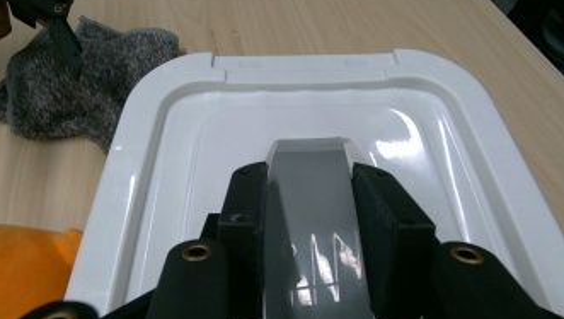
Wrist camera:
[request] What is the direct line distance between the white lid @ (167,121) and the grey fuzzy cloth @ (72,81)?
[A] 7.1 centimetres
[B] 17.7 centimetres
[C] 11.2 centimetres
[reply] B
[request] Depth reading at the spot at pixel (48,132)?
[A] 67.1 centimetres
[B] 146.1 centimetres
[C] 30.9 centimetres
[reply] C
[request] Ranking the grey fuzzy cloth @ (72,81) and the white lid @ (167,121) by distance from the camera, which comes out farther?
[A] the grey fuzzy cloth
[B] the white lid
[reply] A
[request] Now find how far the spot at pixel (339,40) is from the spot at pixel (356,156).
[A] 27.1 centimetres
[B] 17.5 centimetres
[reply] A
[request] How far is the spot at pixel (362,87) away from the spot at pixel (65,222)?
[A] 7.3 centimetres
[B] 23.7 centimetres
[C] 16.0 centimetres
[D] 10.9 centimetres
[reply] B
